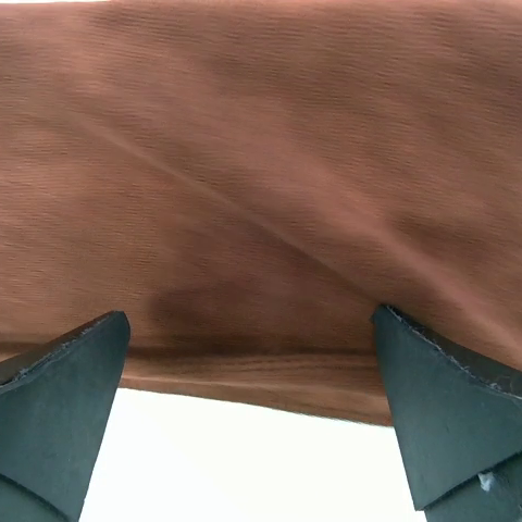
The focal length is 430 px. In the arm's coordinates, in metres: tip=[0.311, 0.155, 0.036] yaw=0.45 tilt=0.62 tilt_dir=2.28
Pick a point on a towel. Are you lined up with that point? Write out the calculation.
Towel: pixel (263, 185)
Where the gripper would land, going straight down: (251, 316)
Error right in the image ~ 0.006 m
Error up in the image ~ 0.046 m
Image right, in the arm's axes = (cos(yaw), sin(yaw)) = (cos(0.45), sin(0.45)) = (0.900, 0.435)
Image up, in the arm's axes = (-sin(yaw), cos(yaw)) = (-0.435, 0.900)
Move = error right * image right + error up * image up = 0.006 * (0.900, 0.435) + 0.046 * (-0.435, 0.900) = (-0.015, 0.044) m
New position = tip + move = (0.311, 0.155) + (-0.015, 0.044) = (0.296, 0.199) m
Length of the move = sqrt((-0.015)**2 + 0.044**2) = 0.046 m
Lined up (within 0.02 m)? 0.046 >= 0.02, so no
